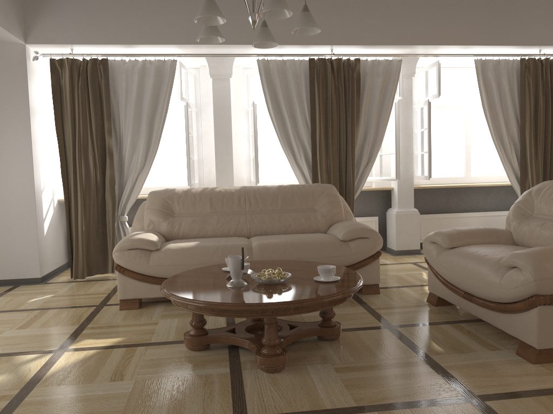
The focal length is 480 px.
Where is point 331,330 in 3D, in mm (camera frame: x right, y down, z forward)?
(320, 725, 2800)

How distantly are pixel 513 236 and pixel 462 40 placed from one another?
104 inches

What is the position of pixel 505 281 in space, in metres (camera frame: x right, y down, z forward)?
(1.22, 0.40, 2.55)

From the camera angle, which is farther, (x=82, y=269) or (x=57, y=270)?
(x=57, y=270)

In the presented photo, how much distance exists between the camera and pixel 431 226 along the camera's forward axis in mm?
5990

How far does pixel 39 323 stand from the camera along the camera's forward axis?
3357mm

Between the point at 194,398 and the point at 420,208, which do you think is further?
the point at 420,208

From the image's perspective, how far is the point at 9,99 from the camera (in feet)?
14.9

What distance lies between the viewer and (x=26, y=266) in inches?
183

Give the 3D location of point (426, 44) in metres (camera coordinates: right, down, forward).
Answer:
(1.58, -1.71, 5.02)

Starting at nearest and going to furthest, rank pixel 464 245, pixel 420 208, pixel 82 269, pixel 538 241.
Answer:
pixel 538 241, pixel 464 245, pixel 82 269, pixel 420 208

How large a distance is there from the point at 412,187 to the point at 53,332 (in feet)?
13.5

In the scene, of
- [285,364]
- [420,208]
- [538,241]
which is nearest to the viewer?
[285,364]

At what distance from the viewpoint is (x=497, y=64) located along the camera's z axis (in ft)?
17.5

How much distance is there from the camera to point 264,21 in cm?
299

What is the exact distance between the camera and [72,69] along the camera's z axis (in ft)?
15.4

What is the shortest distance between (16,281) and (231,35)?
3.20 m

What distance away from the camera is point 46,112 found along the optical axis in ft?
16.5

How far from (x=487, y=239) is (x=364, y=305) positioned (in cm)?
99

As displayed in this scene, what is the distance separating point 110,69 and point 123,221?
1.54 metres

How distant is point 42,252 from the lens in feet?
15.7

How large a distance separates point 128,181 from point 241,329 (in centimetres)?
265

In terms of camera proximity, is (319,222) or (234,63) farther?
(234,63)
